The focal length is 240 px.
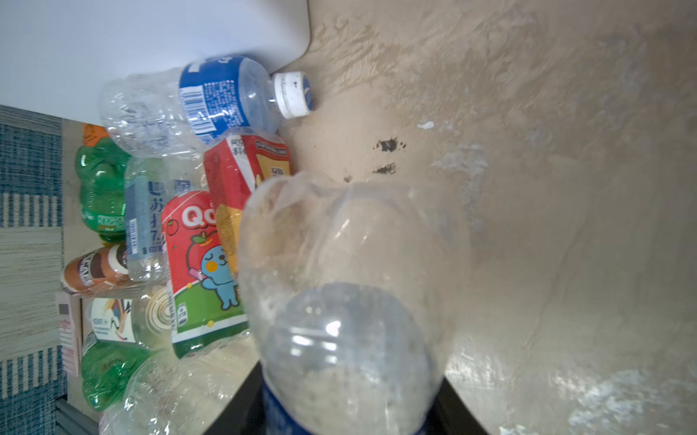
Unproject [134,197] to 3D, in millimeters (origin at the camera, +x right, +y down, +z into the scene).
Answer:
(-213, -17, 248)

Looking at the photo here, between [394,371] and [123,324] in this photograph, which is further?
[123,324]

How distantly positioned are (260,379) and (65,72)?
274mm

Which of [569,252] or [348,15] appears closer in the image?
[569,252]

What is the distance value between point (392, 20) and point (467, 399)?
0.244 m

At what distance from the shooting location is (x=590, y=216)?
126mm

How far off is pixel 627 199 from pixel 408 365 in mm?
138

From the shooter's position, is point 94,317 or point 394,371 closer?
point 394,371

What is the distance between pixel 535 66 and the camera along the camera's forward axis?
13.8 centimetres

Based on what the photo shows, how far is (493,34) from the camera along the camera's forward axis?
0.149 meters

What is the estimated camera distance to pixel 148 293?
0.765 ft

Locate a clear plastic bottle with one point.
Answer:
(340,272)

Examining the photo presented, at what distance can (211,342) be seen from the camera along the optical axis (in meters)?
0.178

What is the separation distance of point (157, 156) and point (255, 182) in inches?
4.70

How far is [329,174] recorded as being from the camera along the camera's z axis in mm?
202

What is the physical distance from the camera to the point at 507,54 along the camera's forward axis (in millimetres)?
145

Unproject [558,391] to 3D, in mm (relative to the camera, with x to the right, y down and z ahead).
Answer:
(114, 88, 130)

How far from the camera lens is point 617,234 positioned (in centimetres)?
12.1
